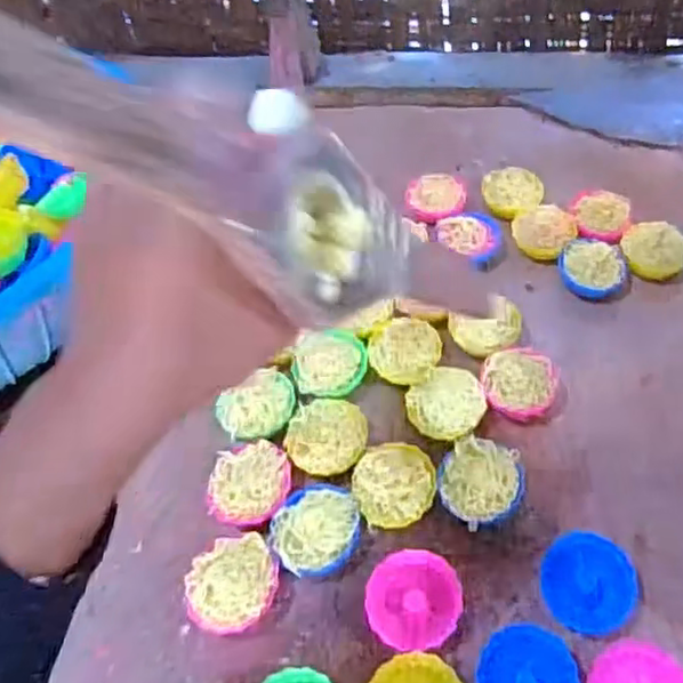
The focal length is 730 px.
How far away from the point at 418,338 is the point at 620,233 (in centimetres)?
22.2

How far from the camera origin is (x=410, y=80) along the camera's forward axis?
0.942m

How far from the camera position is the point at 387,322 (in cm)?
63.0

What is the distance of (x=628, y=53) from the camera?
0.886 metres

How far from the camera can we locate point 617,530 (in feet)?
1.736

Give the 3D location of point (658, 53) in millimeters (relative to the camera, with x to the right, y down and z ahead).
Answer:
(420, -382, 877)

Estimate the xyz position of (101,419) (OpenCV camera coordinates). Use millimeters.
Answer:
(-81, 24, 271)

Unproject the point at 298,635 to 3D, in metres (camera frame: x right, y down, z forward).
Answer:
(-0.024, 0.189, 0.525)

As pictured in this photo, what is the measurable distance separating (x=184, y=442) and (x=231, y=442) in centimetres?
3.7

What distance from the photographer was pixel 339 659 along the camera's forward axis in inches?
20.24

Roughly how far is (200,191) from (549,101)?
739 millimetres

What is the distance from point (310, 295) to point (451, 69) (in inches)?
31.28

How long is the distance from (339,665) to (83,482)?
30.1 cm

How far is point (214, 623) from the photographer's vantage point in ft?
1.673

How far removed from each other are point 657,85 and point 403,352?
526mm

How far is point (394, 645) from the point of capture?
1.594 feet

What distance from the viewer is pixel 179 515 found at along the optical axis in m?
0.581

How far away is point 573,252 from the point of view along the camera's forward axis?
0.644 metres
